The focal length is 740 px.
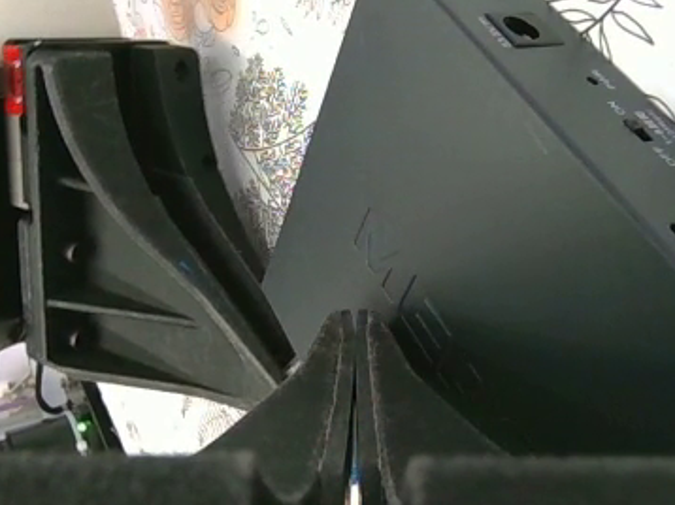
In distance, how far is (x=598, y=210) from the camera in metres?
0.10

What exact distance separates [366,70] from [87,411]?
49.9cm

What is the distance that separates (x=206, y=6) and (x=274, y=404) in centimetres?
19.6

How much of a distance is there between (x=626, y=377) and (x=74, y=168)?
6.87 inches

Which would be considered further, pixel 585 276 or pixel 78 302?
pixel 78 302

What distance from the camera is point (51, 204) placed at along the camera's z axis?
0.22 meters

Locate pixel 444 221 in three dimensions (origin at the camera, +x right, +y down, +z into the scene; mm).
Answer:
(18, -5, 127)

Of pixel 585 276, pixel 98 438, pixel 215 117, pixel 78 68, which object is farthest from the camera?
pixel 98 438

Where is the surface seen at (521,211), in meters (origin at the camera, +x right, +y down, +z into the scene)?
(0.028, -0.006, 0.112)

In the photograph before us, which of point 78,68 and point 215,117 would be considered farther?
point 215,117

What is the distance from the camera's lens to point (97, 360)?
0.24 meters

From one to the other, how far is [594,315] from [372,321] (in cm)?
4.6

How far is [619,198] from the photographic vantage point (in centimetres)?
9.6

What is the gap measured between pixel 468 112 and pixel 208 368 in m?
0.14

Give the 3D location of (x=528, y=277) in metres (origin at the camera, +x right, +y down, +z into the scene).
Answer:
(0.030, 0.004, 0.113)

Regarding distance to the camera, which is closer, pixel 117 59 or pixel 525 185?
pixel 525 185

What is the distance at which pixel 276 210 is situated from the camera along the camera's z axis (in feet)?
0.79

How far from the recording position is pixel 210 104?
0.27 metres

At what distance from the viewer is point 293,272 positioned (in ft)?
0.58

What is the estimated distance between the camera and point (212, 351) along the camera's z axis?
22.2 centimetres

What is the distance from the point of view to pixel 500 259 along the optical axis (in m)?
0.12

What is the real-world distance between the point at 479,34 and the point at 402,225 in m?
0.04

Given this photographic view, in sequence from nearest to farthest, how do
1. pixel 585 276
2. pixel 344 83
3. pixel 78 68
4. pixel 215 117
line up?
pixel 585 276 → pixel 344 83 → pixel 78 68 → pixel 215 117
